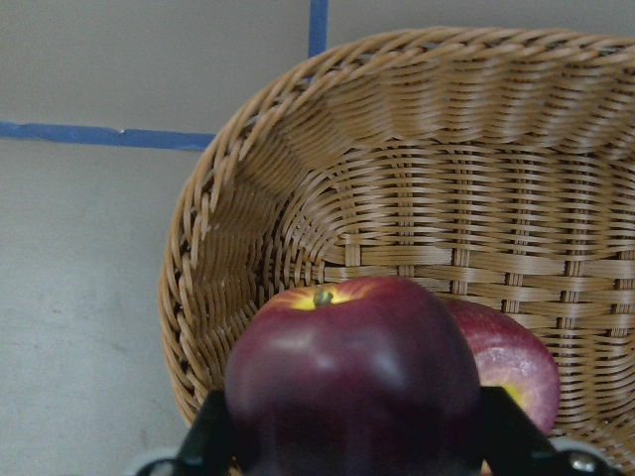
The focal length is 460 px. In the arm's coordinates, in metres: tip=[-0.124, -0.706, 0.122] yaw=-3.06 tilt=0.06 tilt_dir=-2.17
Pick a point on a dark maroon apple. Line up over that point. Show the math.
Dark maroon apple: at (352, 388)
Going straight down, the gripper lands at: (354, 407)
Offset right in the image ≈ -0.004 m
Offset up in the image ≈ 0.018 m
Image right, in the arm's axes = (cos(yaw), sin(yaw)) = (cos(-3.06), sin(-3.06)) = (-0.997, -0.082)
Image up, in the arm's axes = (-sin(yaw), cos(yaw)) = (0.082, -0.997)
Move = offset right × image right + offset up × image up = -0.004 × (-0.997, -0.082) + 0.018 × (0.082, -0.997) = (0.005, -0.018) m
Goal = tip + move = (-0.124, -0.706) + (0.005, -0.018) = (-0.119, -0.724) m
Length of the move = √(0.005² + (-0.018)²) = 0.019 m
Lined up before moving (within 0.02 m)? 0.019 < 0.02, so yes
